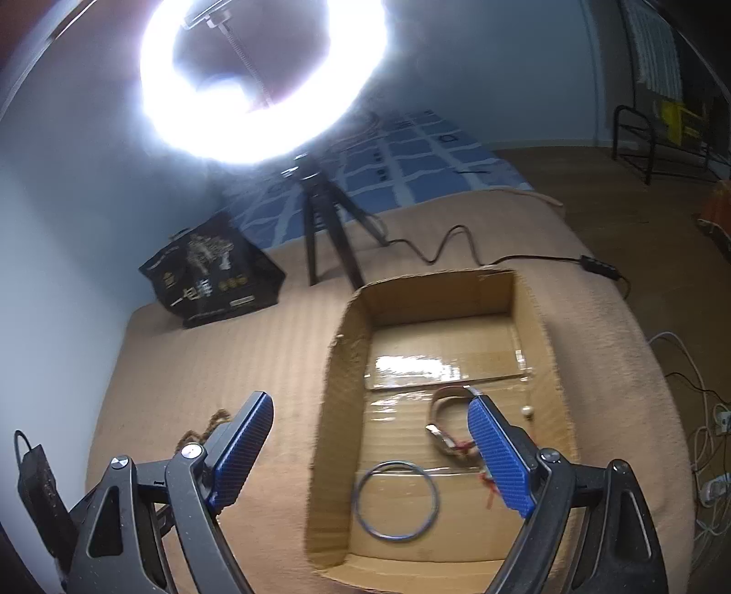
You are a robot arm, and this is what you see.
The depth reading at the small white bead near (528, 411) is 20.5 centimeters.
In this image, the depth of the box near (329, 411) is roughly 21.7 centimeters.
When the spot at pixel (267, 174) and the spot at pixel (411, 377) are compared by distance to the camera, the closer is the spot at pixel (411, 377).
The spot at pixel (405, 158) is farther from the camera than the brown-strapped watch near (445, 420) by 45.2 centimeters.
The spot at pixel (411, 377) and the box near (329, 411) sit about 8.9 centimeters from each other.
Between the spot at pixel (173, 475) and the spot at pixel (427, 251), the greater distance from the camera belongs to the spot at pixel (427, 251).
